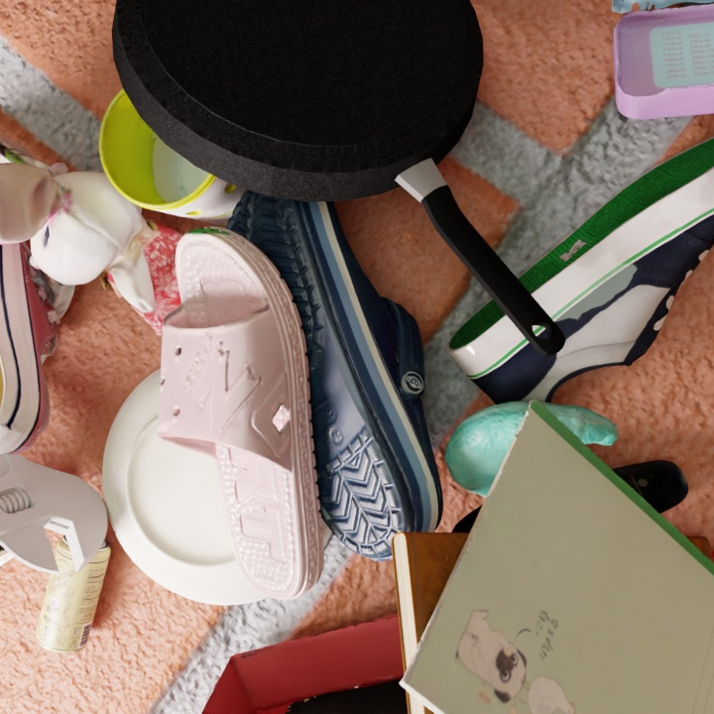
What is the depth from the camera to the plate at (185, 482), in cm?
64.0
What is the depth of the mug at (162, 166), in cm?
59.5
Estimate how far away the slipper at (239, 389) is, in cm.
55.4
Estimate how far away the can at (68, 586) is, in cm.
66.8
